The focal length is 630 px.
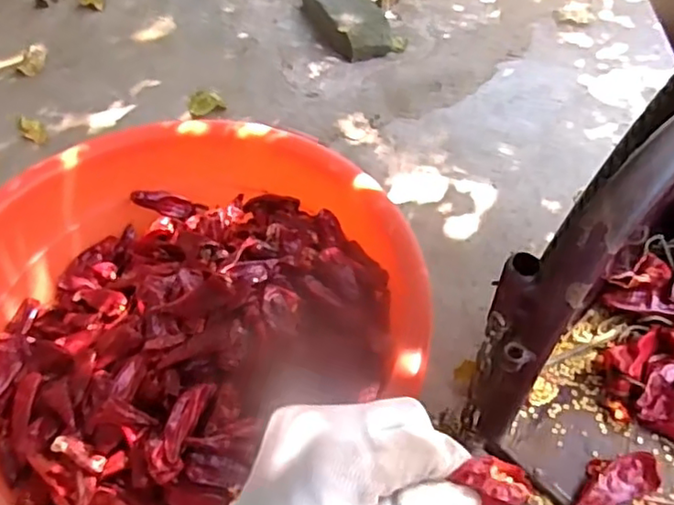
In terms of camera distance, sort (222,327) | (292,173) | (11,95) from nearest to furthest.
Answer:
1. (222,327)
2. (292,173)
3. (11,95)

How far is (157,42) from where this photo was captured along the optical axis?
127.7 cm

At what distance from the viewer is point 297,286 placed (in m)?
0.745

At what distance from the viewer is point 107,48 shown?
49.83 inches

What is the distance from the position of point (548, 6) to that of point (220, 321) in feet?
3.689

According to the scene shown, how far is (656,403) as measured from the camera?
0.416m

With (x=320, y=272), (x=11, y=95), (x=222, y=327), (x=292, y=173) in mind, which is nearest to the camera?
(x=222, y=327)

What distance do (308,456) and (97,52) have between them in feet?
3.932

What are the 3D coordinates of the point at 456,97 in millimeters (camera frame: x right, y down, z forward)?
(232, -302, 1222)

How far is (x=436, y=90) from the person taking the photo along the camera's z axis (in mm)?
1222

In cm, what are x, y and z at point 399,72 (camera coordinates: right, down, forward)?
(12.4, -35.5, 123.8)

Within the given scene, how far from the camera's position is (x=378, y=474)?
10.43 inches

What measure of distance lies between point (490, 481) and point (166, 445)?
40.2 cm

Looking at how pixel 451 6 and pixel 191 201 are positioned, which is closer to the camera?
pixel 191 201

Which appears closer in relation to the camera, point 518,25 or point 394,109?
point 394,109

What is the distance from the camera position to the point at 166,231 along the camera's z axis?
0.882 m

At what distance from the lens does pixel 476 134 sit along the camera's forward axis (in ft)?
3.886

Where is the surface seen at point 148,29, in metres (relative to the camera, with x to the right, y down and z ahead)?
(-0.387, -0.459, 1.290)

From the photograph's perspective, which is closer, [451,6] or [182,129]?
[182,129]

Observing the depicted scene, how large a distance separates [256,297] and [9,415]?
32.5cm

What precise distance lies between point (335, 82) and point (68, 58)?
0.536 meters

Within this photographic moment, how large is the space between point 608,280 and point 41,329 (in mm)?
695

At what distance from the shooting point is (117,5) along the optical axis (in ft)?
4.324
